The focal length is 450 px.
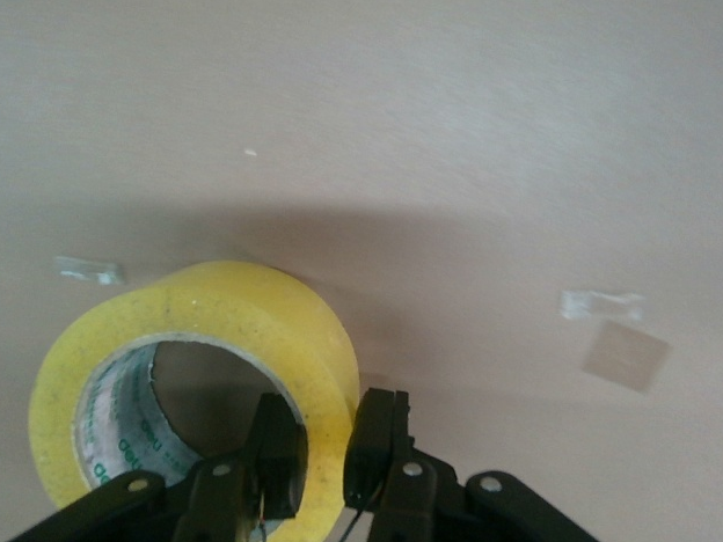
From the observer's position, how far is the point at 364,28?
0.538 feet

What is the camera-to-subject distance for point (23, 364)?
0.195m

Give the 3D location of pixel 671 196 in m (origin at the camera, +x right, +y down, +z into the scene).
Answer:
(0.119, -0.029, 0.170)

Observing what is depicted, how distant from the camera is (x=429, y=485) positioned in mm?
98

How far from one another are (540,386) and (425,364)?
0.161 feet

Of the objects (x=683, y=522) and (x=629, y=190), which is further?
(x=683, y=522)

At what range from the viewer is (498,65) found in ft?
0.538

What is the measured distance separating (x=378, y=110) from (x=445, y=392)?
0.118m

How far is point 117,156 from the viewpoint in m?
0.177

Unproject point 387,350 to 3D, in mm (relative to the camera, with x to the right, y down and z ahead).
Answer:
(11, 33, 187)

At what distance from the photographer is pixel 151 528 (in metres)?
0.097

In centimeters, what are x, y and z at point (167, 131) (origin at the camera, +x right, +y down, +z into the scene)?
(-7.6, -5.5, 17.4)

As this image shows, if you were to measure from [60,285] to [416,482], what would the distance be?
17.0 centimetres

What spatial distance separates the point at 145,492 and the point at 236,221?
108mm

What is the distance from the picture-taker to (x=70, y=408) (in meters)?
0.132

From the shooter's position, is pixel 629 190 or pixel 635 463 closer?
pixel 629 190

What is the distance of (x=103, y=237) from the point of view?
0.183 metres

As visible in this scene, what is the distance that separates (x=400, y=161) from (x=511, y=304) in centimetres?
7.2

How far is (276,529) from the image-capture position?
0.137m

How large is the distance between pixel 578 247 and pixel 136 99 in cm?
18.2

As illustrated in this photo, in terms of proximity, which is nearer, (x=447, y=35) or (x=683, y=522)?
(x=447, y=35)
